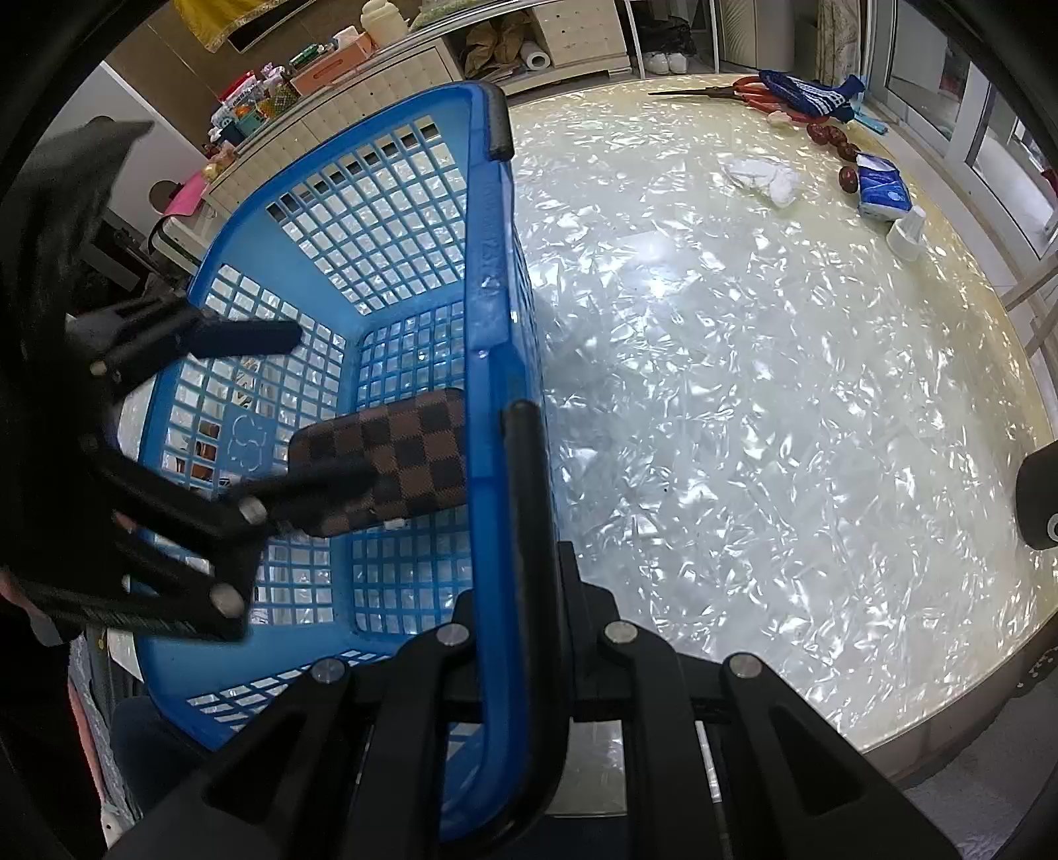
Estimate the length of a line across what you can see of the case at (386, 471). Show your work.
True size ≈ 5.6 cm
Edge pixels: (370, 407), (399, 520)
Apparent size = √((399 − 370)² + (520 − 407)²) = 117 px
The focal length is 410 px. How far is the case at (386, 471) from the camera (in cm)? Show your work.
Depth = focal length × true size / apparent size = 410 × 5.6 / 117 = 19.6 cm
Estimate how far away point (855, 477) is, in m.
0.17
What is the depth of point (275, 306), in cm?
21.6
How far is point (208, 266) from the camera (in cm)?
15.3
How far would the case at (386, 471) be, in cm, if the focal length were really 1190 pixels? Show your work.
Depth = focal length × true size / apparent size = 1190 × 5.6 / 117 = 57.0 cm
